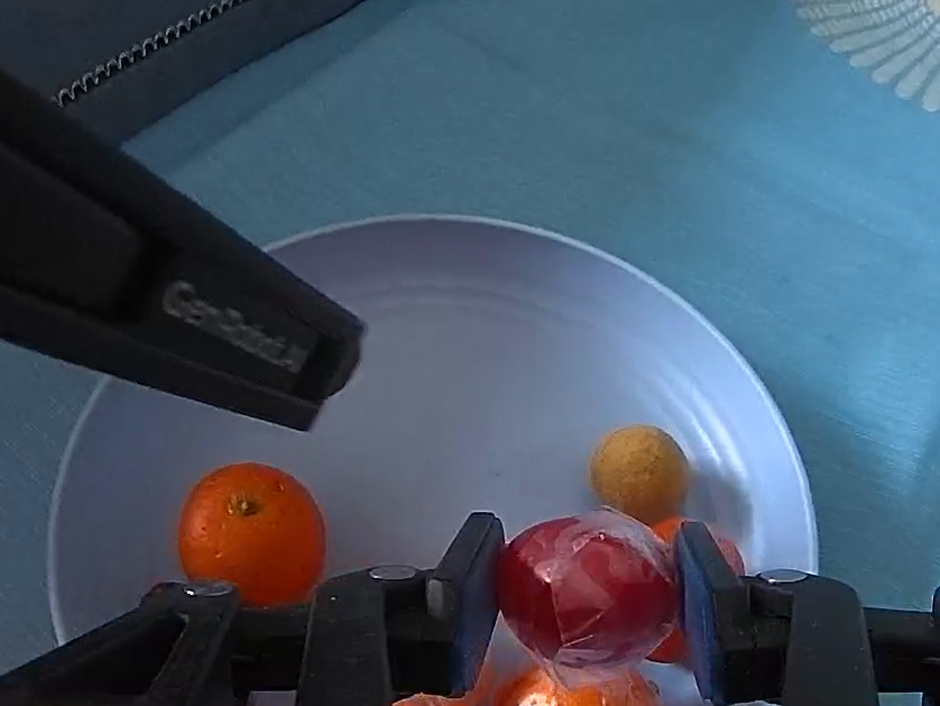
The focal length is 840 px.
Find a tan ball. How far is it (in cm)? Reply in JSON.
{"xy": [641, 474], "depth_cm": 21.8}
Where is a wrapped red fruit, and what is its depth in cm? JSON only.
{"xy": [584, 589], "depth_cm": 11.9}
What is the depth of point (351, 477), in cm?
22.1
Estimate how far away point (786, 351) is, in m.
0.277
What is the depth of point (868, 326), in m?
0.289
